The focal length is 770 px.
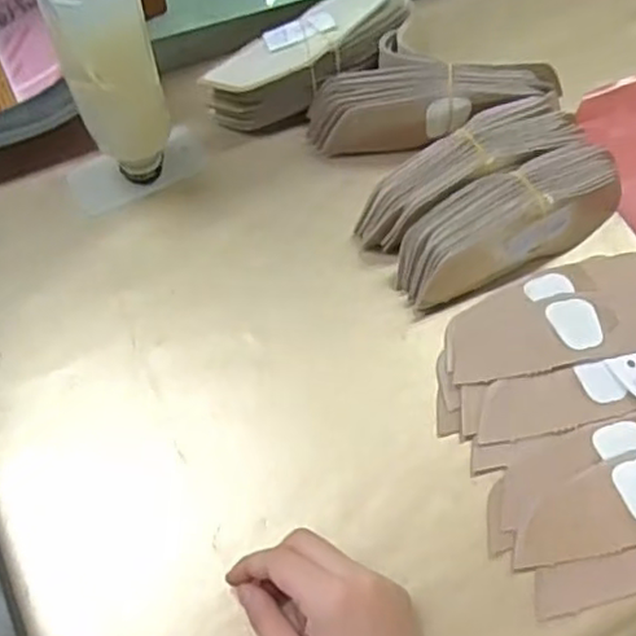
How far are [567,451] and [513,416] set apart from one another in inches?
1.53

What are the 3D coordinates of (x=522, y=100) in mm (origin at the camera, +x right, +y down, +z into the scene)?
(149, -158, 561)

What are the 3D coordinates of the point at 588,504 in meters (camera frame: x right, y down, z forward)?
(0.163, 0.112, 0.454)

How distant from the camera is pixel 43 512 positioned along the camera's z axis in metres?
0.46

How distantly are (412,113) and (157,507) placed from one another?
32.9cm

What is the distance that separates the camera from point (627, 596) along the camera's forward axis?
1.411 feet

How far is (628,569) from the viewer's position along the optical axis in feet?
1.43

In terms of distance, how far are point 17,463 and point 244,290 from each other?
18.3 centimetres

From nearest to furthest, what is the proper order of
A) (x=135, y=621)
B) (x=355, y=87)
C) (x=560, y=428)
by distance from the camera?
(x=135, y=621), (x=560, y=428), (x=355, y=87)

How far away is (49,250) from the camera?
543 mm

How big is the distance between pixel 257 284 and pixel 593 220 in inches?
9.86

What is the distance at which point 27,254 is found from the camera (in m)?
0.54

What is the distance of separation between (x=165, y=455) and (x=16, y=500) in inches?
3.57

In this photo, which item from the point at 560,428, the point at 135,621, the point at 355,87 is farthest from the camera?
the point at 355,87

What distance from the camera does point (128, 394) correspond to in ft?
1.62

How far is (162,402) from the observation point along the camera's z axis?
0.49 m

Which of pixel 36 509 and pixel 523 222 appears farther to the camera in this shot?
pixel 523 222

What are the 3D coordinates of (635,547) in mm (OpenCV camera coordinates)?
(186, 134, 442)

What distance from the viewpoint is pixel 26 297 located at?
1.718ft

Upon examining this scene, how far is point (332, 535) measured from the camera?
45.1 centimetres

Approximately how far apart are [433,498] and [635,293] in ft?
0.67

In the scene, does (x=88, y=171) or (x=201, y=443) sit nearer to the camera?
(x=201, y=443)

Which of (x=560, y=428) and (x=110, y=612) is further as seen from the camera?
(x=560, y=428)
